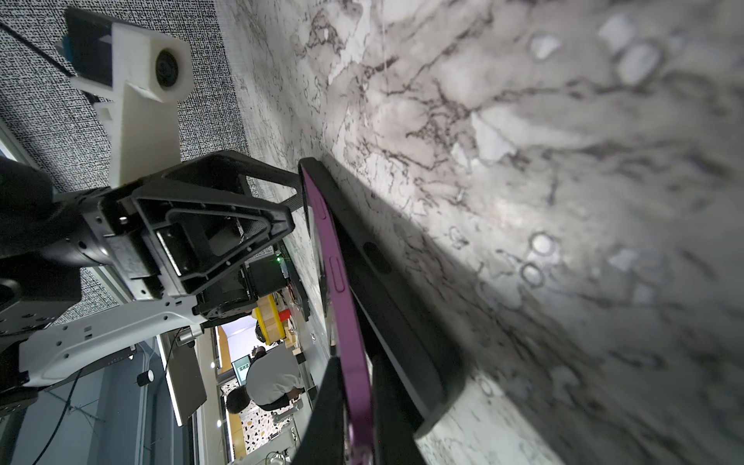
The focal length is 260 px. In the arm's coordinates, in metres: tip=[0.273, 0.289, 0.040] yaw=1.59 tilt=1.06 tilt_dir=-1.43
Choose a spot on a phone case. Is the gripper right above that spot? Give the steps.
Phone case: at (403, 306)
Going straight down, the gripper lands at: (428, 329)
Offset right in the image ≈ -0.004 m
Offset up in the image ≈ 0.016 m
Image right, in the arm's axes = (cos(yaw), sin(yaw)) = (cos(1.59), sin(1.59)) = (-0.019, 1.000)
Image up, in the arm's axes = (-sin(yaw), cos(yaw)) = (-1.000, -0.019)
Move = offset right · image right + offset up · image up = -0.004 · (-0.019, 1.000) + 0.016 · (-1.000, -0.019) = (-0.016, -0.004) m
Goal = tip + move = (0.273, 0.289) + (-0.016, -0.004) = (0.257, 0.285) m
Length of the move = √((-0.016)² + (-0.004)²) = 0.016 m
Lined up (within 0.02 m)? 0.016 < 0.02, so yes
